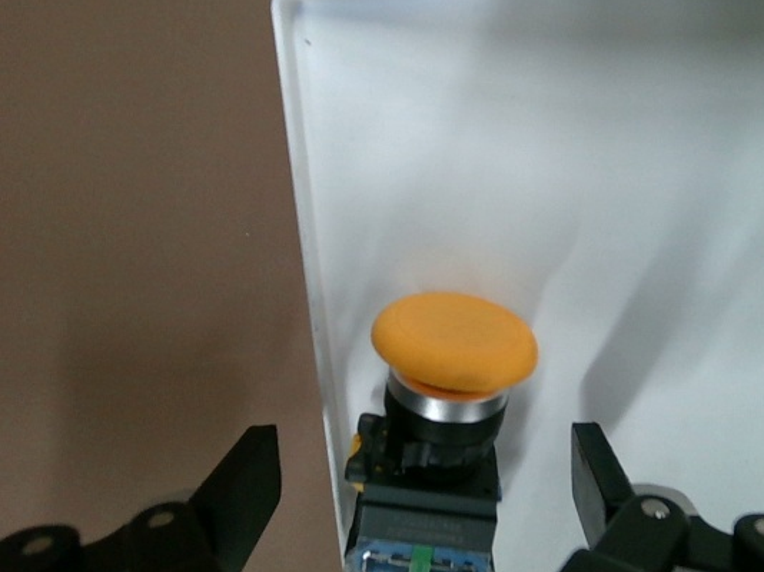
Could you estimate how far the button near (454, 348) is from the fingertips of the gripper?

I estimate 5.5 cm.

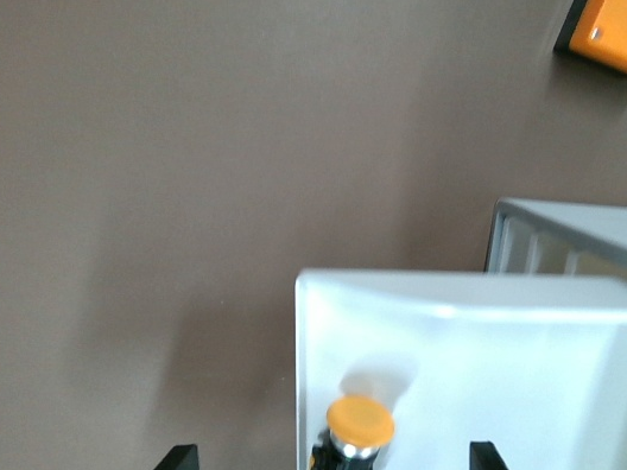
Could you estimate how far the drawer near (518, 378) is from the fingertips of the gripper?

I estimate 12.0 cm.

